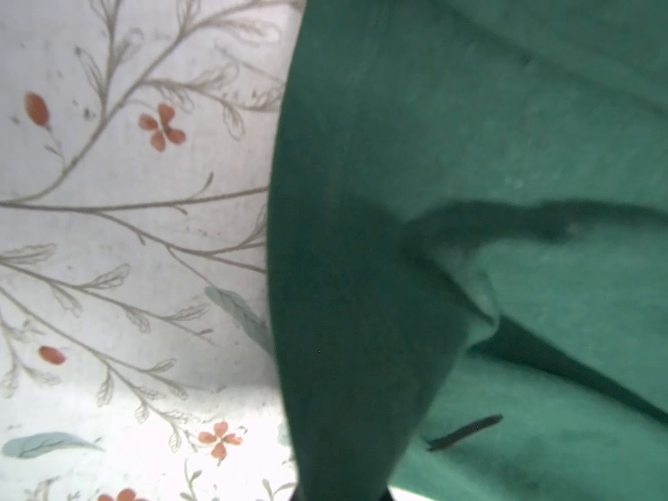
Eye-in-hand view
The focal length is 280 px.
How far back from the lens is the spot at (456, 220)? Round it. Roughly 0.08 metres
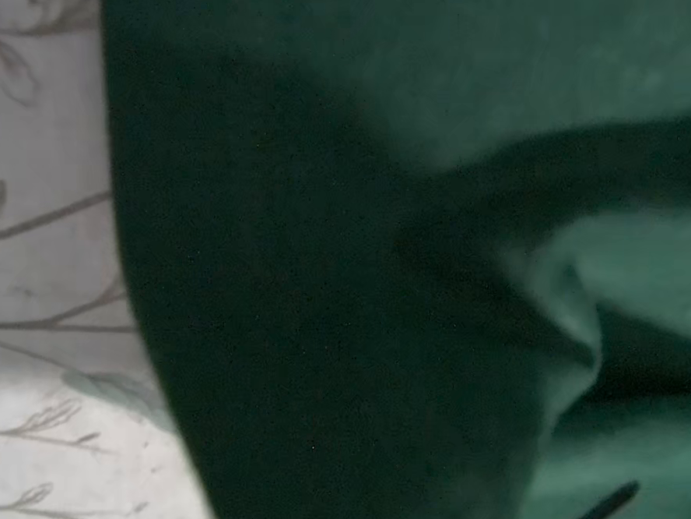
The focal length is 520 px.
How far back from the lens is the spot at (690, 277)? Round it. Roughly 0.09 metres
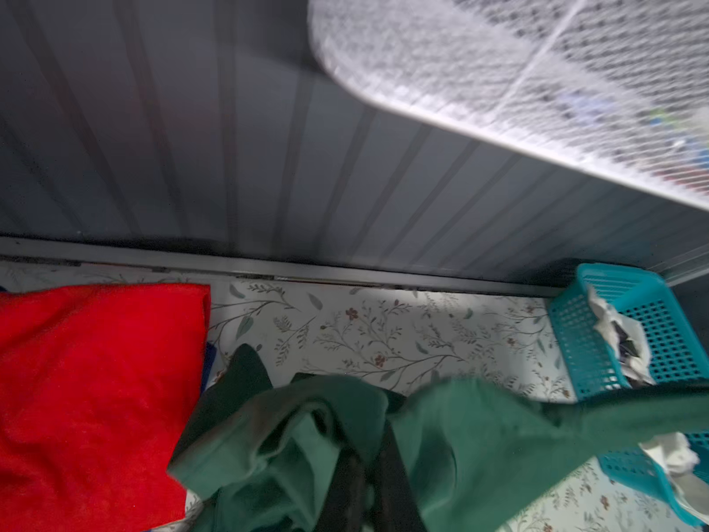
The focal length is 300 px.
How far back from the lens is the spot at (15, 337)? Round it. Roughly 0.26 metres
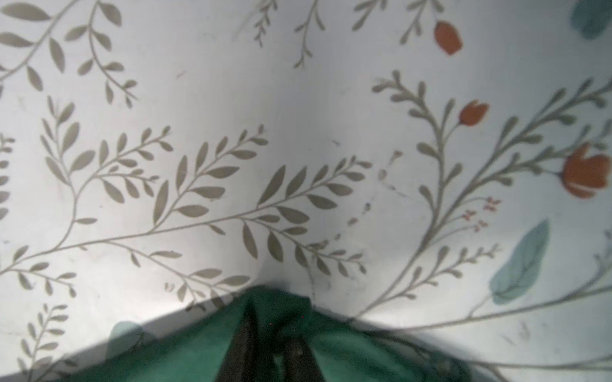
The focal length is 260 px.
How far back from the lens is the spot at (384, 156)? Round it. Roughly 0.09 metres
